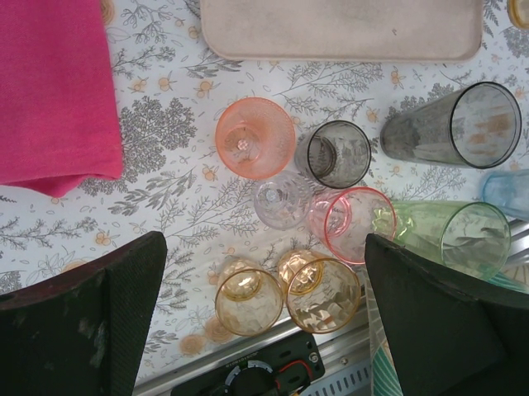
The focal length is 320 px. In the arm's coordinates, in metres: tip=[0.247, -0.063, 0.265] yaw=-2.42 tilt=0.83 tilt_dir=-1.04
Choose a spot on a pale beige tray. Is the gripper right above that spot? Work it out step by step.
Pale beige tray: at (423, 30)
Where the gripper would land: (225, 201)
Gap right in the picture: about 0.269 m
Gap up in the picture: about 0.227 m
Picture right, in the arm's axes = (cos(yaw), sin(yaw)) = (cos(-2.42), sin(-2.42)) = (-0.751, -0.661)
Picture up, in the arm's axes = (-sin(yaw), cos(yaw)) = (0.661, -0.751)
Move = gap right * picture right + gap up * picture up = 0.269 * (-0.751, -0.661) + 0.227 * (0.661, -0.751) = (-0.052, -0.348) m
Goal = tip + move = (0.247, -0.063) + (-0.052, -0.348) = (0.195, -0.411) m
Distance to move = sqrt((-0.052)^2 + (-0.348)^2) = 0.352 m
Lined up (within 0.02 m)? 0.352 >= 0.02, so no
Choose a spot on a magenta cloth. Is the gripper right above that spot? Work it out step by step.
Magenta cloth: at (59, 125)
Where the gripper would land: (225, 201)
Gap right in the picture: about -0.170 m
Gap up in the picture: about 0.084 m
Picture right, in the arm's axes = (cos(yaw), sin(yaw)) = (cos(-2.42), sin(-2.42)) = (-0.751, -0.661)
Picture up, in the arm's axes = (-sin(yaw), cos(yaw)) = (0.661, -0.751)
Move = gap right * picture right + gap up * picture up = -0.170 * (-0.751, -0.661) + 0.084 * (0.661, -0.751) = (0.183, 0.049) m
Goal = tip + move = (0.247, -0.063) + (0.183, 0.049) = (0.430, -0.014) m
Distance to move = sqrt(0.183^2 + 0.049^2) = 0.189 m
Lined up (within 0.02 m)? 0.189 >= 0.02, so no
